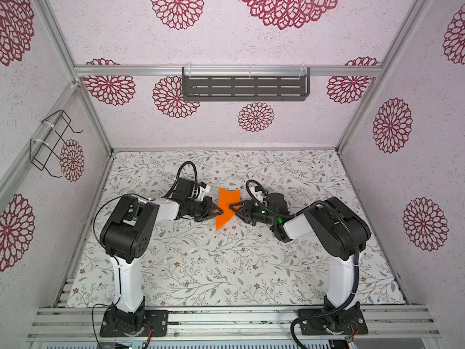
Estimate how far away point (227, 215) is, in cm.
95.0
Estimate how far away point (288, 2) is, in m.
0.790
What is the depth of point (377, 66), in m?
0.955
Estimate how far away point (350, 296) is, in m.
0.618
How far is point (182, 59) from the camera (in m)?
0.930
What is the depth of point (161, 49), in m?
0.902
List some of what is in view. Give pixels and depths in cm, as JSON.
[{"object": "aluminium front rail frame", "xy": [50, 323], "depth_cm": 76.5}]
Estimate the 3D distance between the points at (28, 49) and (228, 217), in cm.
84.9
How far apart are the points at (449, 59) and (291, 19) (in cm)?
47.7
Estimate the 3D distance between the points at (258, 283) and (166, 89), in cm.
83.1
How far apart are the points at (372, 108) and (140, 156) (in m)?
1.072
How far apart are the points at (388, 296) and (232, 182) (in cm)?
68.7
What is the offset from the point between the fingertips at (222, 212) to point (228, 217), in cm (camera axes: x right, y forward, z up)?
2.3, -1.1, -1.7
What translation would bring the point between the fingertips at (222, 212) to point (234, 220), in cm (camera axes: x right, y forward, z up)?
5.0, 1.1, -3.3
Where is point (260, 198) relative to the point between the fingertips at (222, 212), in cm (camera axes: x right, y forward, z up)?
14.7, -2.2, 5.9
